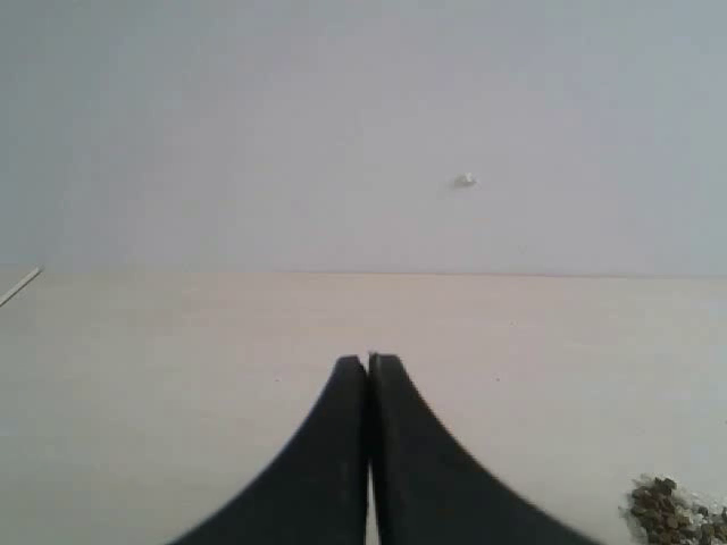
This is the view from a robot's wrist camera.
**Given the spot at pixel <301, 67> and the spot at pixel <687, 474>, return the one farther from the camera.**
spot at pixel <301, 67>

**whether the spot at pixel <370, 410> is farther from the viewer than the spot at pixel <679, 521>
True or false?**
False.

**Order the spot at pixel <712, 390> and the spot at pixel <635, 93> by distance to the camera: which is closest?**
spot at pixel <712, 390>

**Give the depth of the spot at pixel <669, 221> relative to the camera. [centimetres] Number only.**
67.3

**The spot at pixel <370, 410> is how far from the spot at pixel <669, 221>? [centimetres] Number only.**
68.7

